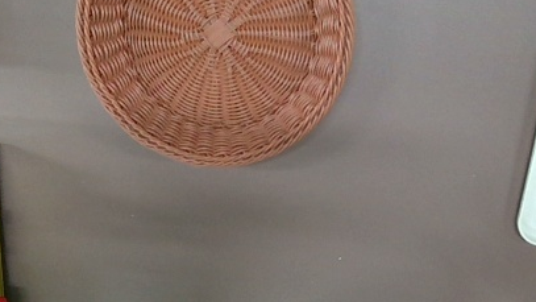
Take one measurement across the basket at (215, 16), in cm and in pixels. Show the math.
Real size ≈ 28.9 cm
Edge pixels: (77, 23), (352, 23)
Size in the image = 352 − 77 = 275 px
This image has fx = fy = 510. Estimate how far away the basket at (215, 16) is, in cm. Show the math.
Depth = focal length × real size / size in the image = 510 × 28.9 / 275 = 53.6 cm
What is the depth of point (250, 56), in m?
0.58
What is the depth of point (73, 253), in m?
0.68
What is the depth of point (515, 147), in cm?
61.7
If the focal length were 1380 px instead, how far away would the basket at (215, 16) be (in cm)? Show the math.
Depth = focal length × real size / size in the image = 1380 × 28.9 / 275 = 145.0 cm
